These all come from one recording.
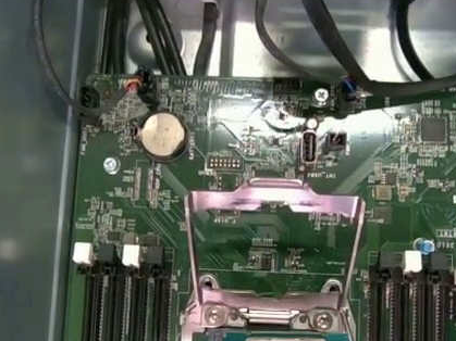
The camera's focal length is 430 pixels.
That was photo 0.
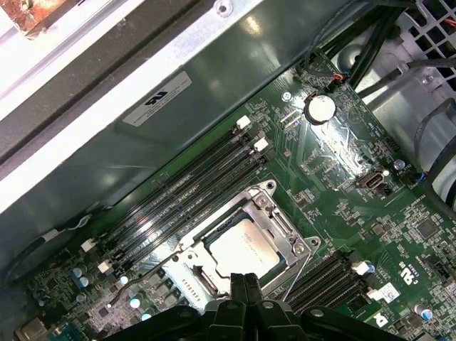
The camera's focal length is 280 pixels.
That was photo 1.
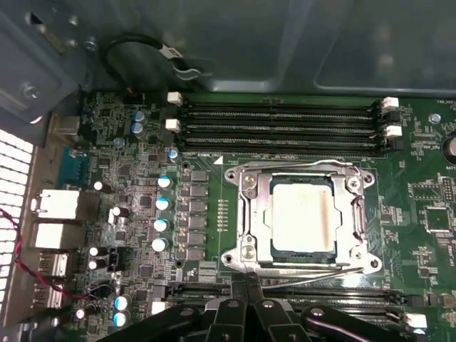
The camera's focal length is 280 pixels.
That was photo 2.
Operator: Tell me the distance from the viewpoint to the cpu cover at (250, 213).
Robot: It's 18.5 cm away.
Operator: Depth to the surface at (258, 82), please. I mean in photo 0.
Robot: About 20.4 cm from the camera.
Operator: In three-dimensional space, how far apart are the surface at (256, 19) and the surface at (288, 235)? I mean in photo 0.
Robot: It comes to 10.5 cm.
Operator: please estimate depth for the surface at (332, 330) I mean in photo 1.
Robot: Looks like 9.6 cm.
